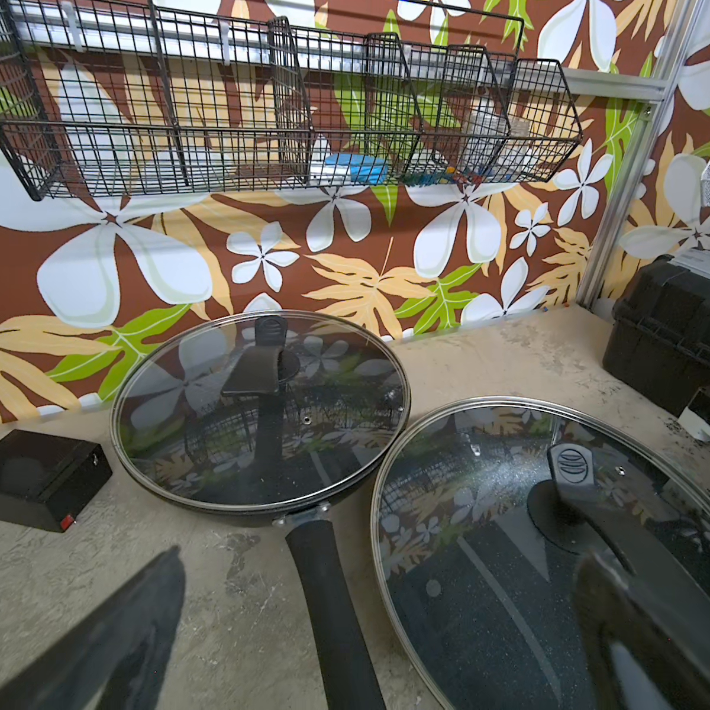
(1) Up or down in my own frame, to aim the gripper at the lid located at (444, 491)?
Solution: down
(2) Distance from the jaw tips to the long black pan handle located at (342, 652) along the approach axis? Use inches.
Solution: 2.7
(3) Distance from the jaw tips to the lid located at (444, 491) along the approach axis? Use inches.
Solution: 8.1
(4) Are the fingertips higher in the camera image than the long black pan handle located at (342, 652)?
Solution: yes
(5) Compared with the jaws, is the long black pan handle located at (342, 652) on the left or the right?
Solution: left
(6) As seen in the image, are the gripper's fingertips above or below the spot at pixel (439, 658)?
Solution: above
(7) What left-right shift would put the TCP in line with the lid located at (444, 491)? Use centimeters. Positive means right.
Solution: 5.6
